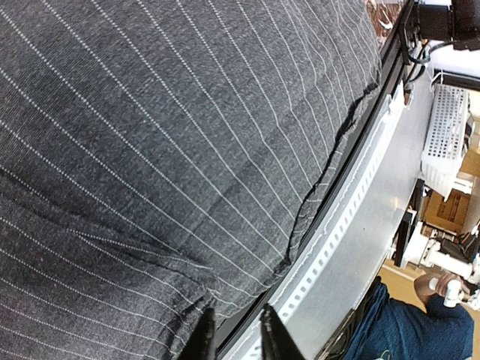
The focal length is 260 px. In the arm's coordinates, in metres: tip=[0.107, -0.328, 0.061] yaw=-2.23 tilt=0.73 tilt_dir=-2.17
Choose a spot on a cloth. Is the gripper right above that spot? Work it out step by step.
Cloth: at (174, 130)
Where the gripper would land: (186, 270)
Gap right in the image ≈ 0.002 m
Gap up in the image ≈ 0.067 m
Image right, in the arm's axes = (cos(yaw), sin(yaw)) = (cos(-2.23), sin(-2.23)) = (-0.612, -0.790)
Image up, in the arm's axes = (-sin(yaw), cos(yaw)) = (0.790, -0.612)
Move = gap right × image right + gap up × image up = 0.002 × (-0.612, -0.790) + 0.067 × (0.790, -0.612) = (0.052, -0.043) m
Goal = tip + move = (0.107, -0.328) + (0.052, -0.043) = (0.159, -0.371) m
Length of the move = √(0.052² + (-0.043)²) = 0.067 m
Lined up (within 0.02 m)? 0.067 ≥ 0.02, so no
